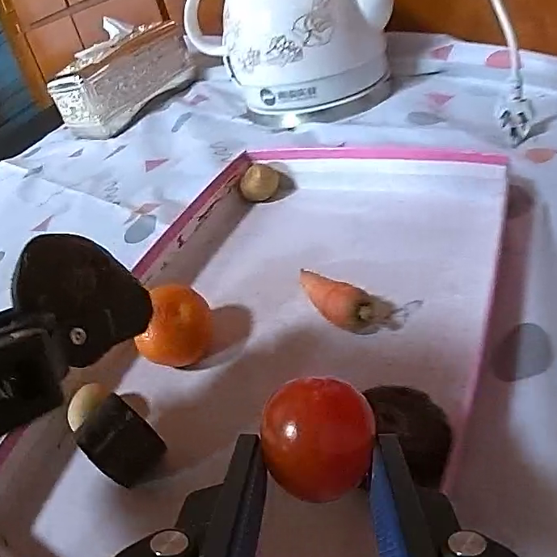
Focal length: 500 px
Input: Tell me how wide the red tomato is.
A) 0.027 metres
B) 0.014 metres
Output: A
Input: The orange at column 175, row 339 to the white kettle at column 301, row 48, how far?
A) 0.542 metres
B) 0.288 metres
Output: B
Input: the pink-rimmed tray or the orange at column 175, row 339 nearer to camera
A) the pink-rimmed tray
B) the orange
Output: B
